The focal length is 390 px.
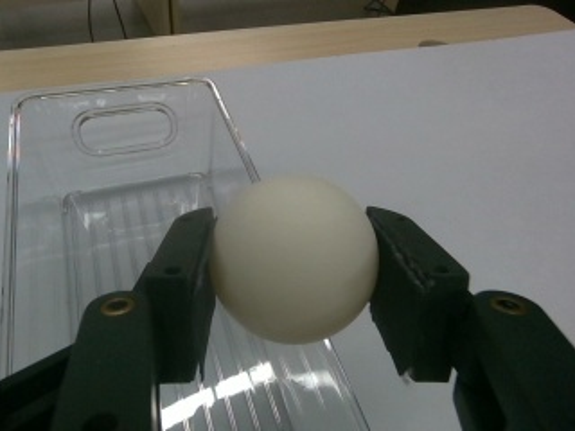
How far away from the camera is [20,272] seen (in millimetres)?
131

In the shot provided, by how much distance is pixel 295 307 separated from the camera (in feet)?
0.243

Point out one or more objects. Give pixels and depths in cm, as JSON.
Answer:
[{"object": "white ball", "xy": [293, 261], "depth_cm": 7.2}]

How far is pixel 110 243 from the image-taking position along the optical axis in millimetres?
221

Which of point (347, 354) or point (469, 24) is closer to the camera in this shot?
point (347, 354)

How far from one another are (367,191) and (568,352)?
0.232 meters

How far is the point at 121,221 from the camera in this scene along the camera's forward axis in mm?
230

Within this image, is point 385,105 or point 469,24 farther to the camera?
point 469,24

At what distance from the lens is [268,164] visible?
28.0cm

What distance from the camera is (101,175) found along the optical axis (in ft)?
0.770

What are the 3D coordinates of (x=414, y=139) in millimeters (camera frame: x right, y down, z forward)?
(101, -61, 323)

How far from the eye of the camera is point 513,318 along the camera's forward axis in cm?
5.8

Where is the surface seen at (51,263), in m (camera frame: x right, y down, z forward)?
(-0.133, 0.027, 0.207)

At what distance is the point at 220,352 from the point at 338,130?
7.76 inches

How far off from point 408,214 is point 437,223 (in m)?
0.020

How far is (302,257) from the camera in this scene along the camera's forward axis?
7.2 cm

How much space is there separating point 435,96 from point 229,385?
12.09 inches

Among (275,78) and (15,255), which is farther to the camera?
(275,78)
